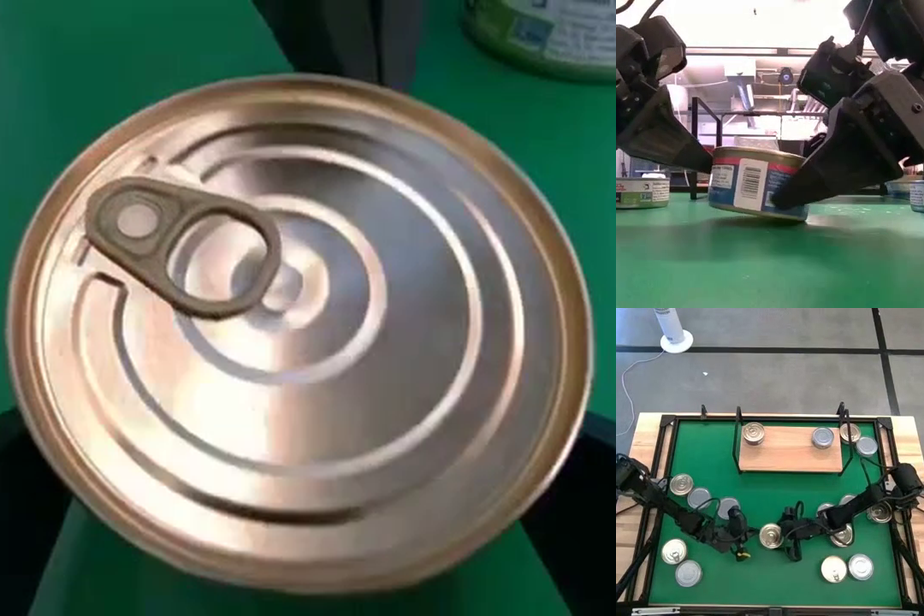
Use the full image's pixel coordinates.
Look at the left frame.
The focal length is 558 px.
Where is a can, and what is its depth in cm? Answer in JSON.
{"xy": [298, 343], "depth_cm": 8.7}
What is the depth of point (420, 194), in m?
0.093
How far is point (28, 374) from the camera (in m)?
0.082
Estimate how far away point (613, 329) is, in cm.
14.0
